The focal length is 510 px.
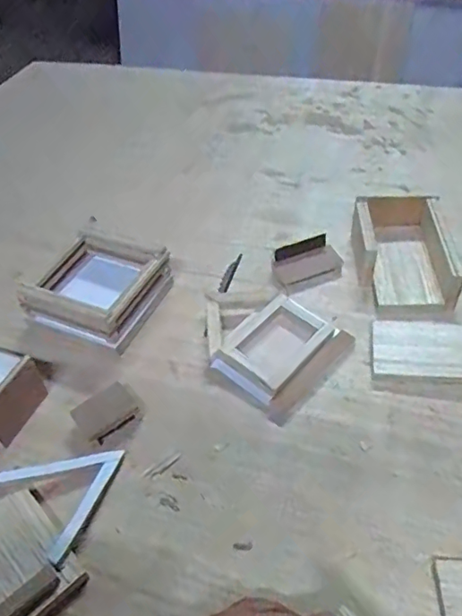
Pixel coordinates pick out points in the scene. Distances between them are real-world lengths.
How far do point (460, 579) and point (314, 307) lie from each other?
13.28 inches

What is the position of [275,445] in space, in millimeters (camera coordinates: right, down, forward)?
(46, 142, 526)

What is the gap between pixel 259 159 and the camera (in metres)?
0.918

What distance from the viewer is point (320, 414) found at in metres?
0.549

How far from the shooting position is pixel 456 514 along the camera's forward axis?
46.6 cm

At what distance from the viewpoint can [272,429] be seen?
53.8 centimetres

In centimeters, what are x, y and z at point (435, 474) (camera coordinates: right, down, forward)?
(19.8, 16.2, 49.2)

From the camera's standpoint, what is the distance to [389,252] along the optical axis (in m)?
0.689

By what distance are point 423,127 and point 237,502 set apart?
776mm

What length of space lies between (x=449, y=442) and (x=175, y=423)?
282 millimetres

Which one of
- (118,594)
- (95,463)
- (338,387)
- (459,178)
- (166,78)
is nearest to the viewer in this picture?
(118,594)

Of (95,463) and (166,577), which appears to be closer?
(166,577)

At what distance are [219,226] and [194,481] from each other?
387 mm

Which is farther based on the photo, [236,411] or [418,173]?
[418,173]

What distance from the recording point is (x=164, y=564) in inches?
17.72

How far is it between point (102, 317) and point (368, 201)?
39.2 centimetres

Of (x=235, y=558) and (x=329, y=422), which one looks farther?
(x=329, y=422)

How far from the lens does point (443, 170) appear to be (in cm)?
84.7

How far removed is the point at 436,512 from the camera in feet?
1.538

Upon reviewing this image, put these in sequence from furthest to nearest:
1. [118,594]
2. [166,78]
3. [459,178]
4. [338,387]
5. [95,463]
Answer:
[166,78]
[459,178]
[338,387]
[95,463]
[118,594]

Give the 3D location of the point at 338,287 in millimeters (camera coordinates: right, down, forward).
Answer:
(142, -27, 674)

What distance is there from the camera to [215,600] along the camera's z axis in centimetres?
42.6

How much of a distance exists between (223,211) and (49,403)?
385mm
